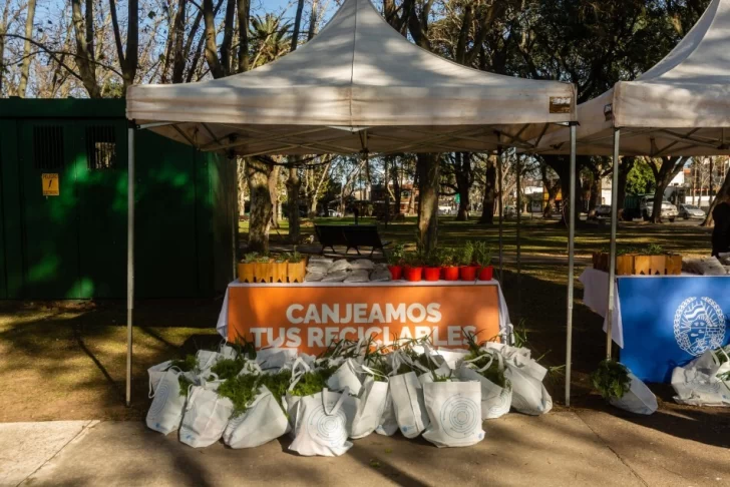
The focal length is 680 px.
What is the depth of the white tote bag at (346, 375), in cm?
494.9
